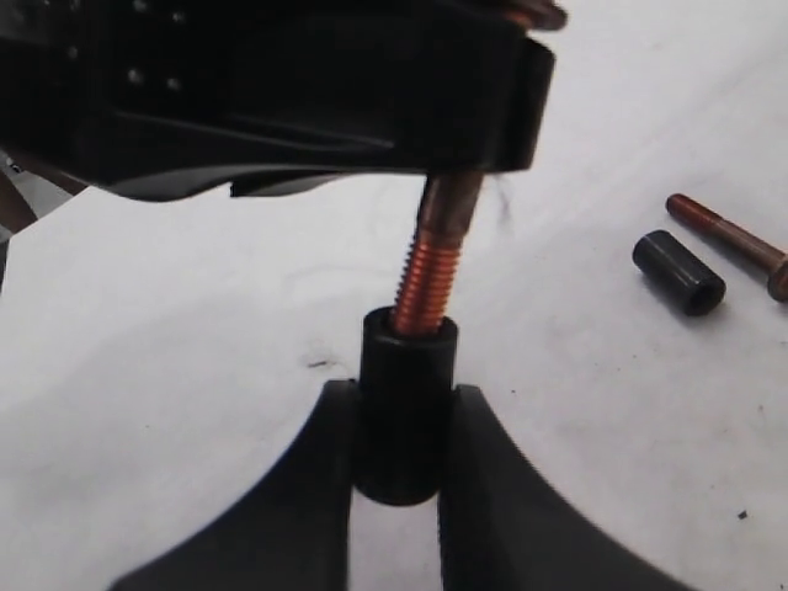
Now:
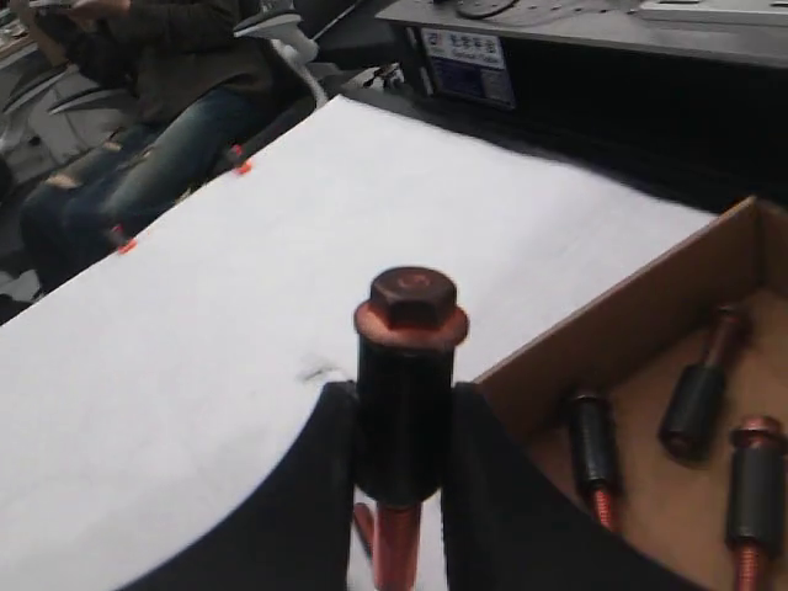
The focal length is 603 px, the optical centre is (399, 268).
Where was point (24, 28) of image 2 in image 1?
out of view
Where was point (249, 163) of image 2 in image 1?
out of view
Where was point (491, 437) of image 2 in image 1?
on the gripper
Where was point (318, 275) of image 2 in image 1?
hidden
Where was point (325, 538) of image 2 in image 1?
on the gripper
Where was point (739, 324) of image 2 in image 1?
out of view
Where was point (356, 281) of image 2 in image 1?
[587, 47]
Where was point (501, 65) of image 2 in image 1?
out of view
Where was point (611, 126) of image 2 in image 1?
out of view
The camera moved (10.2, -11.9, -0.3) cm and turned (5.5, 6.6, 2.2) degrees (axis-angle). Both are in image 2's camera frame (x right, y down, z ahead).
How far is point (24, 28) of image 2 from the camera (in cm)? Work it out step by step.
Match in image 1: out of view, so can't triangulate
Estimated depth ≈ 188.7 cm
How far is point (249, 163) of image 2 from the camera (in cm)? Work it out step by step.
Match in image 1: out of view, so can't triangulate
Estimated depth ≈ 65.8 cm
